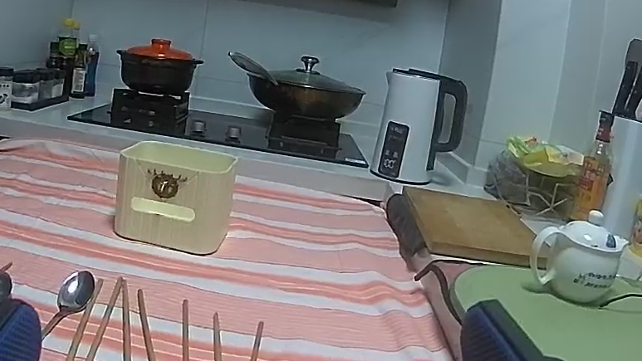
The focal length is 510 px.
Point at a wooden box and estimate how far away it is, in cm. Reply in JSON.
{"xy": [176, 192], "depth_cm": 71.5}
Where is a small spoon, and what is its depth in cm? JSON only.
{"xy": [75, 293], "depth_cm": 53.1}
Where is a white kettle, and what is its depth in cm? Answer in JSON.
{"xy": [412, 139], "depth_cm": 106.6}
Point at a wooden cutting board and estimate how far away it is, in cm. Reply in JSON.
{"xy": [458, 226], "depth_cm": 76.4}
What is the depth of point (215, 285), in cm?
63.6
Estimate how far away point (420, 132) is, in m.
1.063
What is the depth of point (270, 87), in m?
1.279
